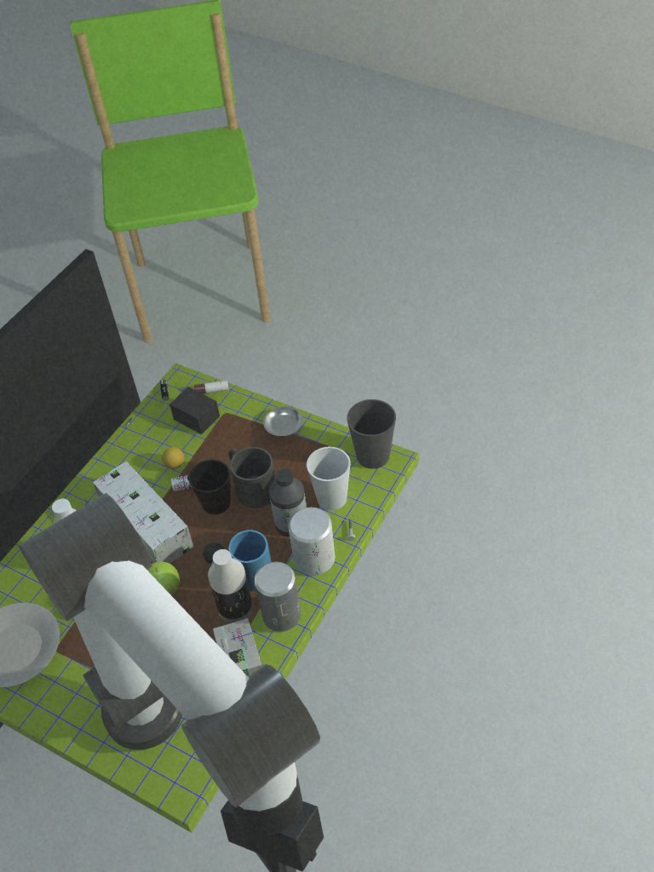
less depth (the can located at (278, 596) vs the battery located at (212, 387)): The can
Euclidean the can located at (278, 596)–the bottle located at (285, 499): 0.20 meters
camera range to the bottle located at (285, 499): 1.67 meters
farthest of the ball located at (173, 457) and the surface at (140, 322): The surface at (140, 322)
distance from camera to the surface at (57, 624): 1.64 meters
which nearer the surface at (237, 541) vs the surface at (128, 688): The surface at (128, 688)
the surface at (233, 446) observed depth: 1.90 meters
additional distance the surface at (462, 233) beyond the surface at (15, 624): 1.62 meters
